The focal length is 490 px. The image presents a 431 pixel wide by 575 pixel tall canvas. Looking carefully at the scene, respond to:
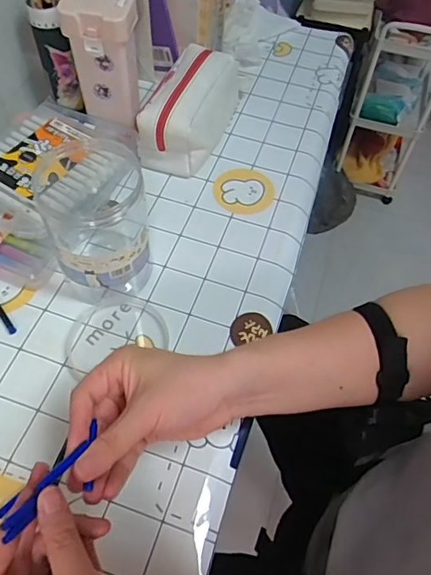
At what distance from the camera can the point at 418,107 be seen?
1.56 metres

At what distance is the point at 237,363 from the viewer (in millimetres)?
398

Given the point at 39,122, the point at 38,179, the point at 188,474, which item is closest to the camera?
the point at 188,474

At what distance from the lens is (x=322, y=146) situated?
2.349 feet

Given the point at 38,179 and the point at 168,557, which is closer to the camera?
the point at 168,557

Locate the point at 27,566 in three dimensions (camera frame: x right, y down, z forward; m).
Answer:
(-0.121, 0.180, 0.332)

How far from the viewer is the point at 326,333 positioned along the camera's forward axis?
1.392ft

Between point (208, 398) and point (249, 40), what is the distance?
68.6 centimetres

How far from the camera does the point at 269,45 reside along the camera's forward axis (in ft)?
2.76

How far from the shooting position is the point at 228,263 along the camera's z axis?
1.921ft

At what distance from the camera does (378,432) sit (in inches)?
17.13

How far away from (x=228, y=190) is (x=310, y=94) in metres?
0.26

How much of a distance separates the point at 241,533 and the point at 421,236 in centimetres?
114.8

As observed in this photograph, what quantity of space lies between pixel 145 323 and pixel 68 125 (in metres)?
0.28

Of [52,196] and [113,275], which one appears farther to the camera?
[52,196]

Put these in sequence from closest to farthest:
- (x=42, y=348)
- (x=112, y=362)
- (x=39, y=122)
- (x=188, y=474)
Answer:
1. (x=112, y=362)
2. (x=188, y=474)
3. (x=42, y=348)
4. (x=39, y=122)

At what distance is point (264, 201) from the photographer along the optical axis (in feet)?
2.10

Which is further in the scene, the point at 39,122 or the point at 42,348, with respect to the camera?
the point at 39,122

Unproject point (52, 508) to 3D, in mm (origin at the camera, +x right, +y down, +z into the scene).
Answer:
(-104, 141, 327)

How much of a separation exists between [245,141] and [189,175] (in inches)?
4.39

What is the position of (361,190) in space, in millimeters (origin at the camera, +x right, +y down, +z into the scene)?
(511, -341, 1697)

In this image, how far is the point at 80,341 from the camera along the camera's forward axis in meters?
0.52

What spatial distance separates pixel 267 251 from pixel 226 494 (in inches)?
10.91
